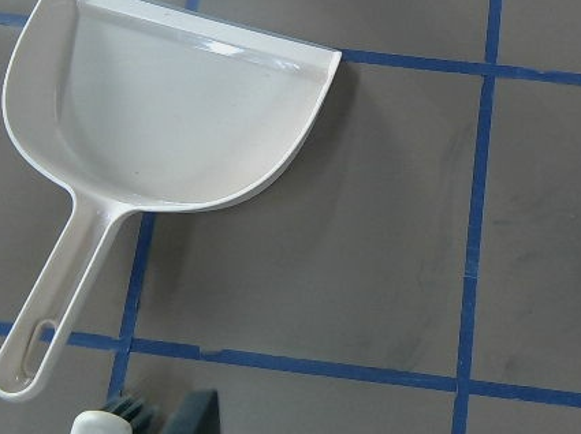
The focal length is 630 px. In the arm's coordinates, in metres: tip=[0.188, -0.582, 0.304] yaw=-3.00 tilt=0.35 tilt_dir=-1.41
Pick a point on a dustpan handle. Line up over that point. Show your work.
Dustpan handle: at (51, 309)
Spot straight below the gripper: (387, 362)
Error right in the picture ≈ -0.221 m
Error up in the picture ≈ 0.040 m
Picture right, in the arm's axes = (cos(yaw), sin(yaw)) = (cos(-3.00), sin(-3.00)) = (-0.990, -0.141)
Picture up, in the arm's axes = (-sin(yaw), cos(yaw)) = (0.141, -0.990)
Move = error right · picture right + error up · picture up = -0.221 · (-0.990, -0.141) + 0.040 · (0.141, -0.990) = (0.224, -0.008) m
Goal = tip + move = (0.188, -0.582) + (0.224, -0.008) = (0.412, -0.590) m
Distance to move = √(0.224² + (-0.008)²) = 0.224 m
Lined up before the move (within 0.02 m)? 0.224 ≥ 0.02, so no
